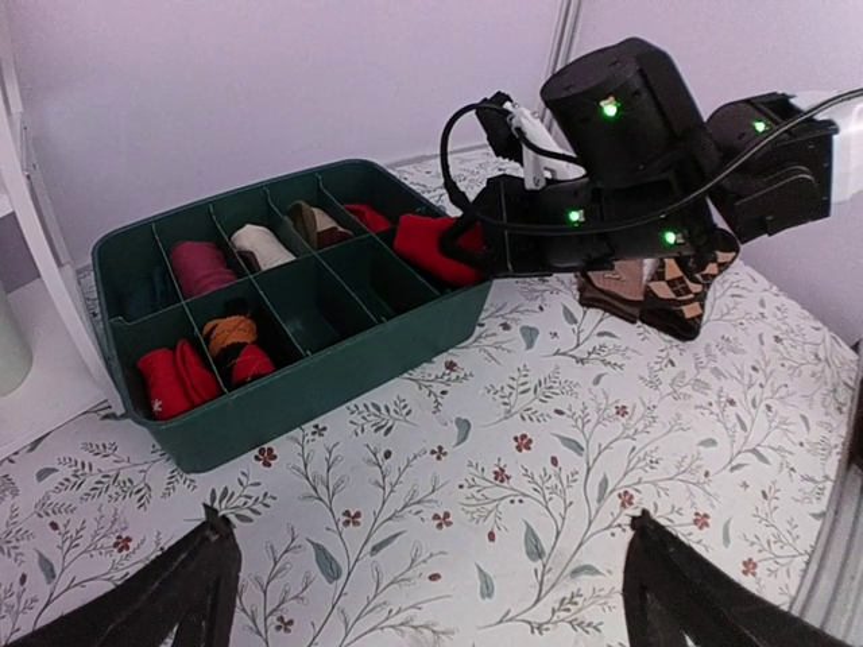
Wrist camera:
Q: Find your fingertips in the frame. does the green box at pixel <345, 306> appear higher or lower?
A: higher
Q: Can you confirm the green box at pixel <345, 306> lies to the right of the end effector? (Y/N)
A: N
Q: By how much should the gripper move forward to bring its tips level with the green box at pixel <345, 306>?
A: 27.4 cm
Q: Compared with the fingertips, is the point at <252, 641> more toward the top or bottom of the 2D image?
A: bottom
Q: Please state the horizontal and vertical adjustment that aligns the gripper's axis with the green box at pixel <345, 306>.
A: 6.7 cm to the left, 6.3 cm down
